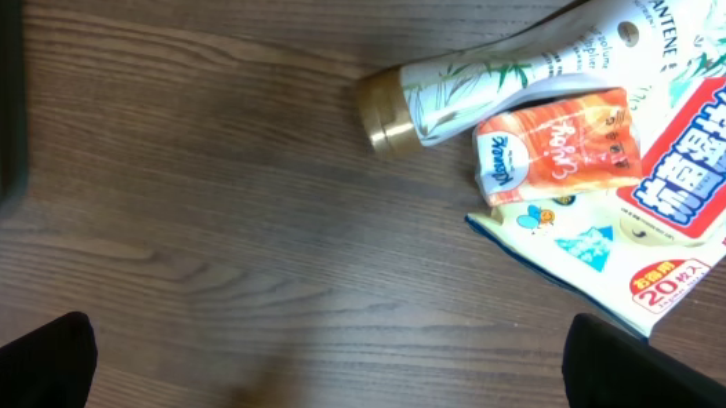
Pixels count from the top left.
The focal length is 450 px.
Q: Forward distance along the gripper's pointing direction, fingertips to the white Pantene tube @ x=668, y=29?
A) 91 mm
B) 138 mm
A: B
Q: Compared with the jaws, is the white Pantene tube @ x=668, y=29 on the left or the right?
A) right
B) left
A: A
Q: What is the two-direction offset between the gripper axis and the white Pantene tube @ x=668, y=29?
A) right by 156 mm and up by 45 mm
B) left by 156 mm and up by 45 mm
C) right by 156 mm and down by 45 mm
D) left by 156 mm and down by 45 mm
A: A
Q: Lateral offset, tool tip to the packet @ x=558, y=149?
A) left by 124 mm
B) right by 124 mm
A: B
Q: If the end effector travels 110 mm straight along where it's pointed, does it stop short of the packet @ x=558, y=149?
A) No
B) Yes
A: B
